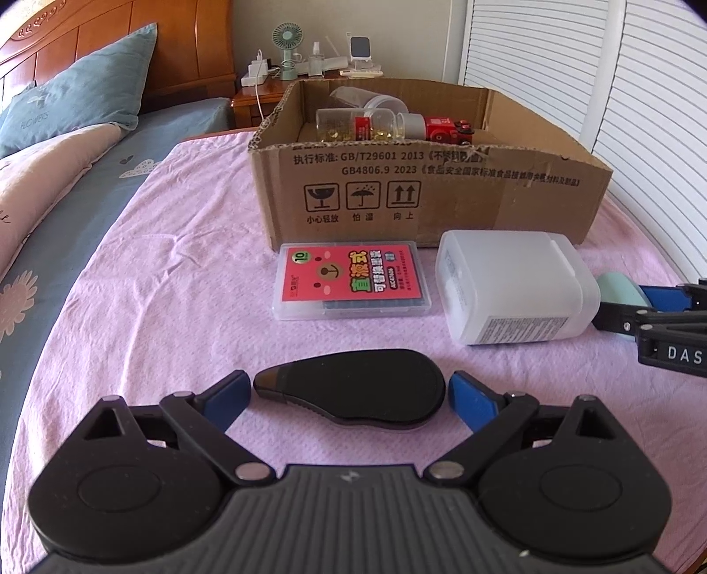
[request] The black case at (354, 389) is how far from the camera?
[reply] roughly 13.4 centimetres
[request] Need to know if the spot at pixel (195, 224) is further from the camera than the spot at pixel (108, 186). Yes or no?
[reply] no
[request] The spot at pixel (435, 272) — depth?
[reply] roughly 20.4 centimetres
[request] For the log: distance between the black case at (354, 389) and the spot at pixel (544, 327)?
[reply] roughly 10.4 centimetres
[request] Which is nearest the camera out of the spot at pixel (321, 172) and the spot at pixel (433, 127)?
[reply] the spot at pixel (321, 172)
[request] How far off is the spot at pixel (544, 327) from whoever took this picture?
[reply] roughly 15.0 centimetres
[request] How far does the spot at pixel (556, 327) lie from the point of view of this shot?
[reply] roughly 15.0 centimetres
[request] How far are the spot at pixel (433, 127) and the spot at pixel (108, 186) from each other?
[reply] roughly 58.2 centimetres
